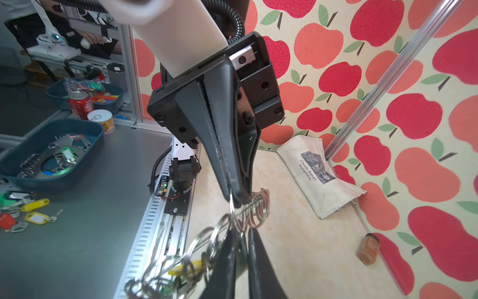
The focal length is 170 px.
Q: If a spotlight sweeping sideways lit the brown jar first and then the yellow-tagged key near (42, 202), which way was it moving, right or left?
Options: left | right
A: left
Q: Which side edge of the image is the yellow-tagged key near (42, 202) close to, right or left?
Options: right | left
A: left
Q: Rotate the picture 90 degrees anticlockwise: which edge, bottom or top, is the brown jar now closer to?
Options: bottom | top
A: top
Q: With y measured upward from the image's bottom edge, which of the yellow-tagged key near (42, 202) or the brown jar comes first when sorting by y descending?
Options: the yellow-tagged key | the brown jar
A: the yellow-tagged key
